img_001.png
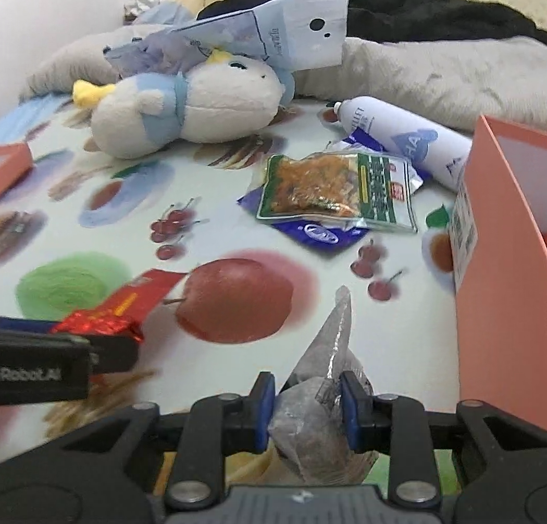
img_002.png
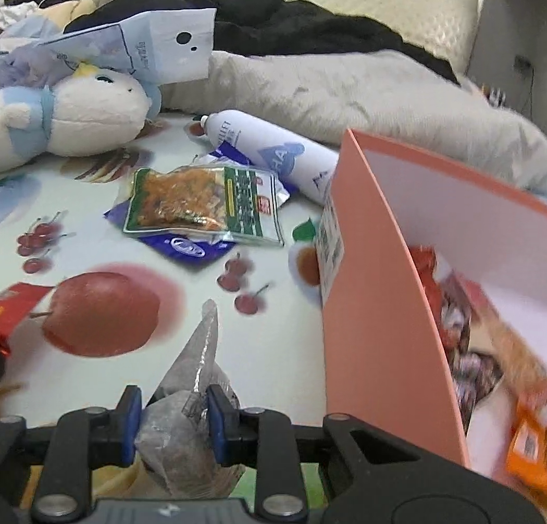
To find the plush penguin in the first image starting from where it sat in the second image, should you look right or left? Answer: right
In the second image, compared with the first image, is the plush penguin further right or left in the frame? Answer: left
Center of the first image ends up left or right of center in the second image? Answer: left
